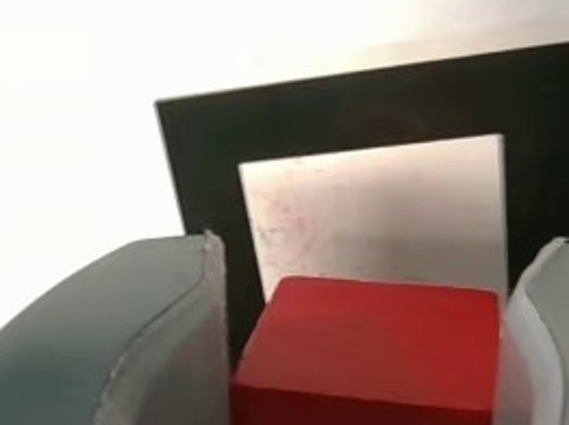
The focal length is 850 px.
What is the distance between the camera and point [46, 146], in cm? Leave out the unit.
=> 21.8
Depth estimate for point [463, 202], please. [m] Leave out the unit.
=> 0.206
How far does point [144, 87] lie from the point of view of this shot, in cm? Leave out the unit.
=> 20.8
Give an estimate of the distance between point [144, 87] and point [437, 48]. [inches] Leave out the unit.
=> 2.7
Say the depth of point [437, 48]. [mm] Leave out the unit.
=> 194
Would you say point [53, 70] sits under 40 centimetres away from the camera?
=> Yes.
